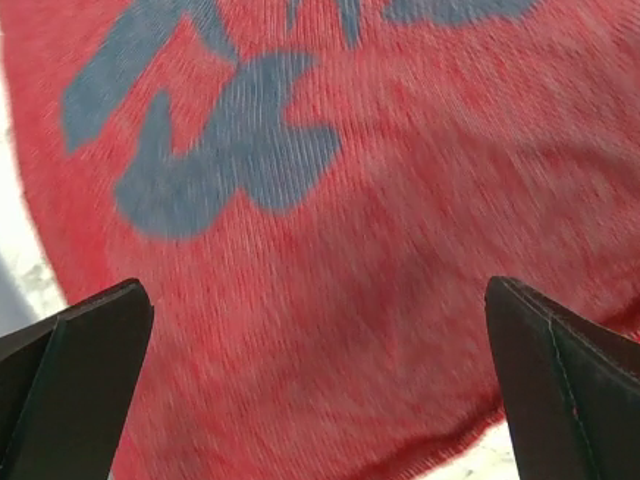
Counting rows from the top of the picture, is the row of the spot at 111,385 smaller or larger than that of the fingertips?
larger
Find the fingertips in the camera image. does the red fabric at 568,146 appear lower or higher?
higher
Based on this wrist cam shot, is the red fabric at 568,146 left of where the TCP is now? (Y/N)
N
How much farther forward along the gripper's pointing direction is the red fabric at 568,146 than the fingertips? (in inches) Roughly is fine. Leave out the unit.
4
